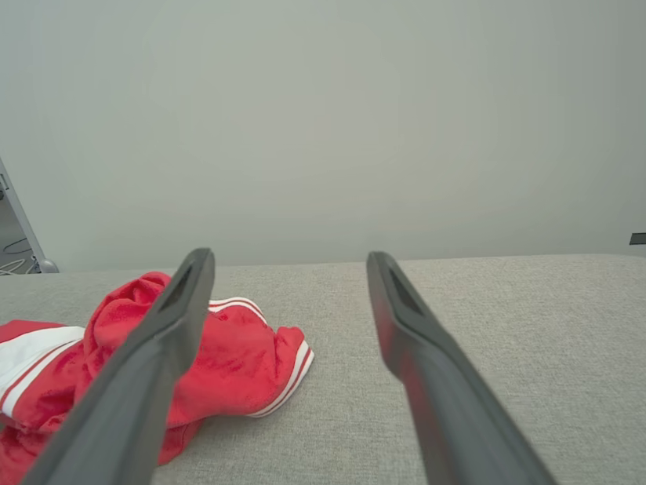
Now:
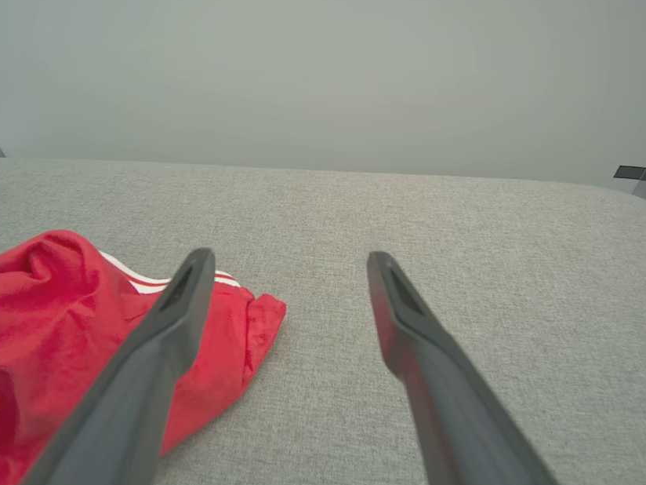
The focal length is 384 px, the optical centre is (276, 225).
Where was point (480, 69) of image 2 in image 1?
[485, 163]
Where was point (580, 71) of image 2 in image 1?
[574, 156]
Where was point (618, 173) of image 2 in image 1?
[632, 240]
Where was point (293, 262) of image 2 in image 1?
[356, 343]
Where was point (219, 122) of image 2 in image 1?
[257, 227]
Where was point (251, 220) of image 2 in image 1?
[309, 310]
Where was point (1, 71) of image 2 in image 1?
[65, 198]
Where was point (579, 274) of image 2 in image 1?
[616, 332]
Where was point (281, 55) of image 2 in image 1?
[310, 167]
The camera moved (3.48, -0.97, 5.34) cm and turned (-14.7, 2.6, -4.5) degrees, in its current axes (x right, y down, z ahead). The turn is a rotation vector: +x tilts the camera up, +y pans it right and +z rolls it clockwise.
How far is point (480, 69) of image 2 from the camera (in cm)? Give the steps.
Match in image 1: (485, 163)
Lens distortion: small
With the camera's turn undone = (485, 163) rotated by (14.7, -2.6, 4.5) degrees = (485, 76)
Shift in y = 76 − 69 = 7 px, too small to triangulate
Estimated depth ≈ 49.1 cm
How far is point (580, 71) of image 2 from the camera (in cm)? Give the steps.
Match in image 1: (574, 156)
Lens distortion: too large to triangulate
Estimated depth ≈ 46.4 cm
